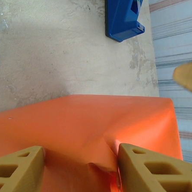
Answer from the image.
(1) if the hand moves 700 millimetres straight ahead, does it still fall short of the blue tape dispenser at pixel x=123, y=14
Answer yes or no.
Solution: No
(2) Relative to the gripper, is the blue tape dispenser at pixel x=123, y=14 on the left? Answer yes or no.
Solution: No
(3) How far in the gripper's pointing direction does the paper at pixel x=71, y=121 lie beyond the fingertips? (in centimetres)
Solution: Approximately 3.0 centimetres.
